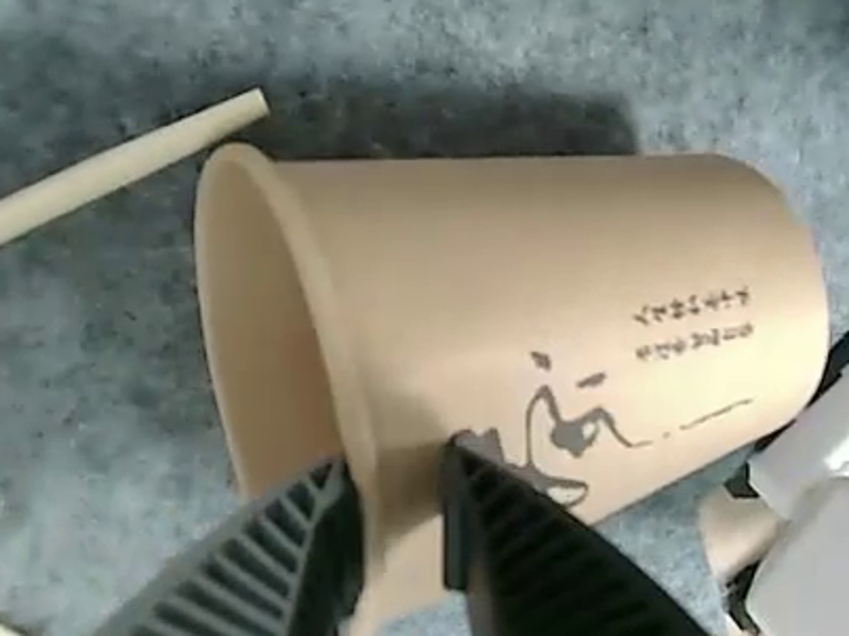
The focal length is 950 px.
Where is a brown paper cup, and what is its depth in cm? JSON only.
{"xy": [607, 319], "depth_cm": 16.1}
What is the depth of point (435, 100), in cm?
19.4
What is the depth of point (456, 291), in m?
0.146
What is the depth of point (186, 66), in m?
0.175
